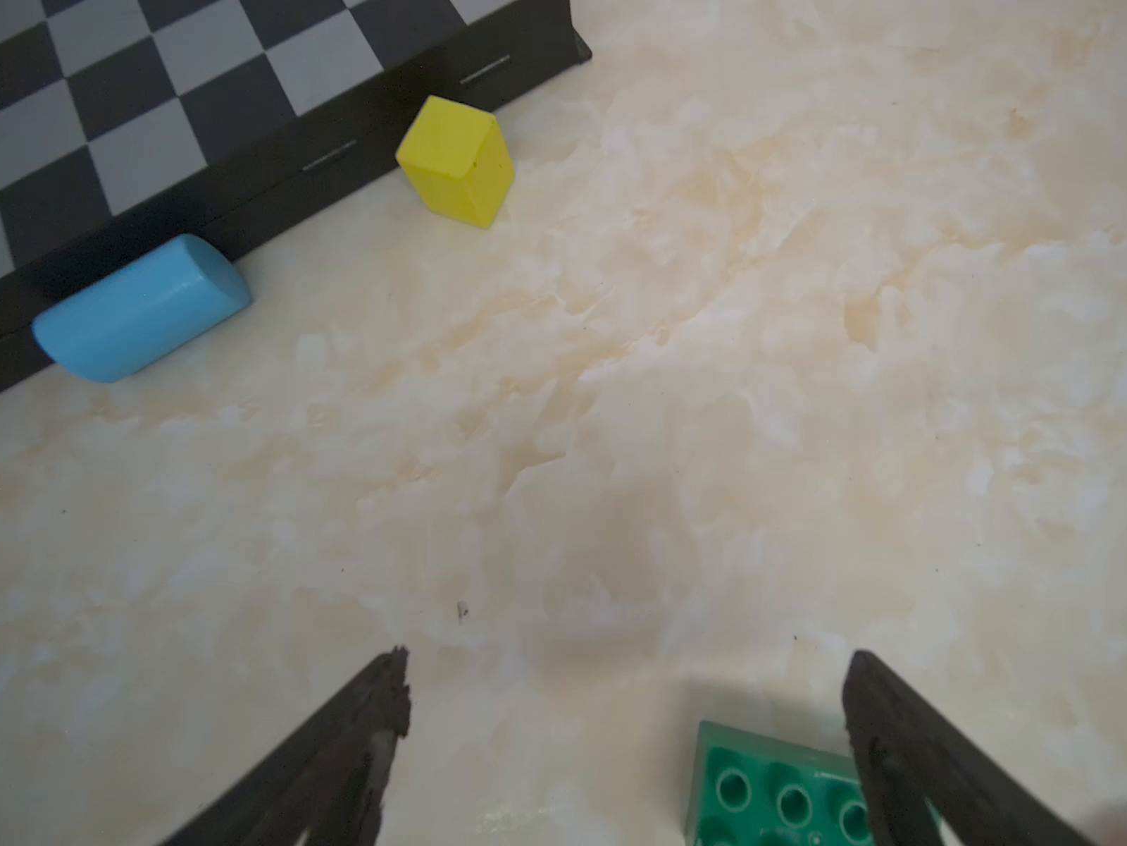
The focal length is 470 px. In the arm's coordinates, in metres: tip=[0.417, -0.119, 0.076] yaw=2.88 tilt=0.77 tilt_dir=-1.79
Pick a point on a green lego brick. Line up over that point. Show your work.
Green lego brick: pixel (772, 791)
Spot straight below the gripper: (637, 639)
Error right in the picture ≈ 0.037 m
Error up in the picture ≈ -0.033 m
Picture right, in the arm's axes = (cos(yaw), sin(yaw)) = (cos(2.88), sin(2.88)) = (-0.966, 0.259)
Picture up, in the arm's axes = (-sin(yaw), cos(yaw)) = (-0.259, -0.966)
Move = error right × picture right + error up × picture up = 0.037 × (-0.966, 0.259) + (-0.033) × (-0.259, -0.966) = (-0.027, 0.041) m
New position = tip + move = (0.417, -0.119) + (-0.027, 0.041) = (0.390, -0.078) m
Length of the move = √((-0.027)² + 0.041²) = 0.049 m
Lined up to begin with (within 0.02 m)? 0.049 ≥ 0.02, so no
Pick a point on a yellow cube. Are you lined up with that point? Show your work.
Yellow cube: pixel (453, 156)
Spot straight below the gripper: (637, 639)
Error right in the picture ≈ -0.064 m
Error up in the picture ≈ 0.156 m
Picture right, in the arm's axes = (cos(yaw), sin(yaw)) = (cos(2.88), sin(2.88)) = (-0.966, 0.259)
Picture up, in the arm's axes = (-sin(yaw), cos(yaw)) = (-0.259, -0.966)
Move = error right × picture right + error up × picture up = -0.064 × (-0.966, 0.259) + 0.156 × (-0.259, -0.966) = (0.021, -0.167) m
New position = tip + move = (0.417, -0.119) + (0.021, -0.167) = (0.438, -0.286) m
Length of the move = √(0.021² + (-0.167)²) = 0.168 m
Lined up (within 0.02 m)? 0.168 ≥ 0.02, so no
